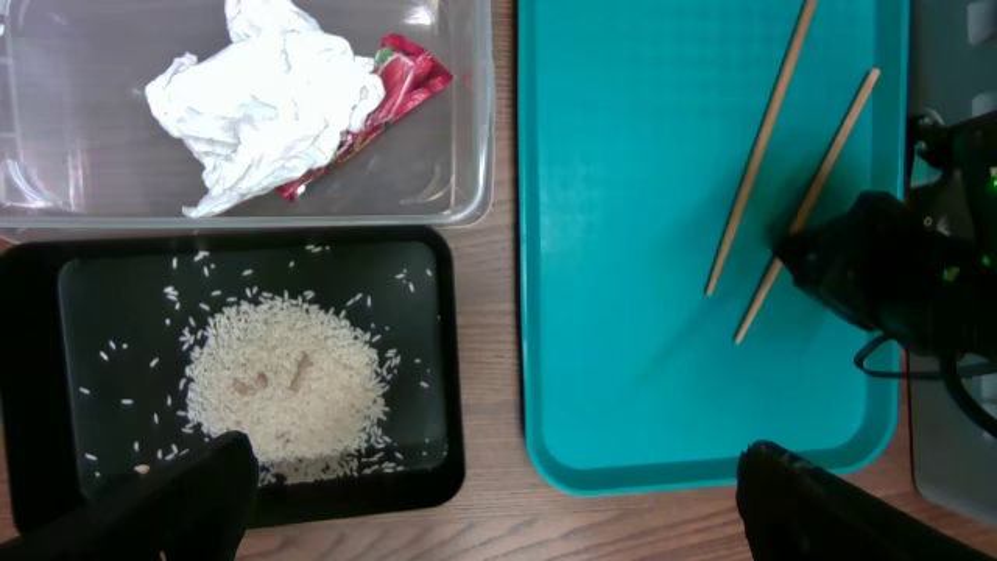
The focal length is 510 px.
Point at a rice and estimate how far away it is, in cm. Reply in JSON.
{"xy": [288, 387], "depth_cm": 35.1}
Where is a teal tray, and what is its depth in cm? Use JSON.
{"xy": [648, 72], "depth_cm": 37.3}
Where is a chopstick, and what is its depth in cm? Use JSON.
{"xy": [874, 72], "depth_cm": 39.2}
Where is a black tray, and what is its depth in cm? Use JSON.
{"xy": [81, 287], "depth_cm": 33.1}
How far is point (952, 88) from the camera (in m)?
0.368
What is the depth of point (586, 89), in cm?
36.8
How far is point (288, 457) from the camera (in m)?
0.354
